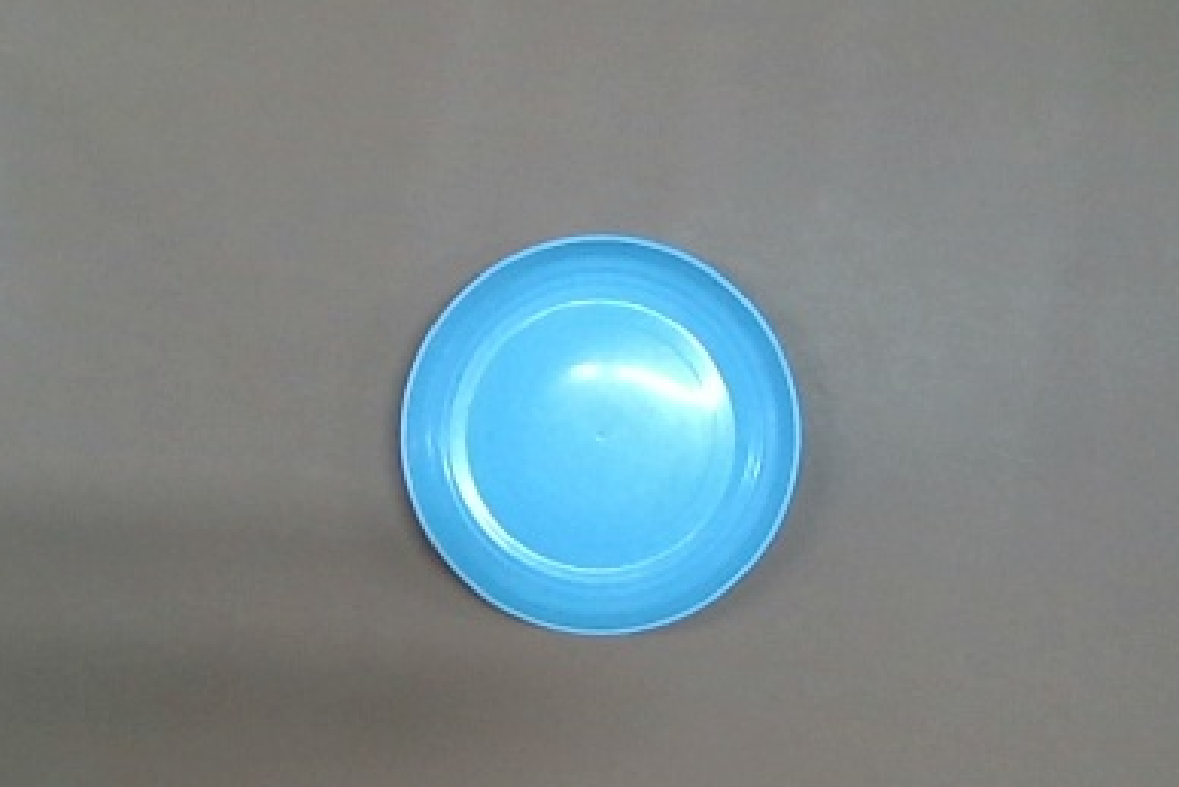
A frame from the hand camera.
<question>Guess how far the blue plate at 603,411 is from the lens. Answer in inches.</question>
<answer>23.6 in</answer>
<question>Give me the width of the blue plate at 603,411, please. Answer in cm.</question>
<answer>19.7 cm</answer>
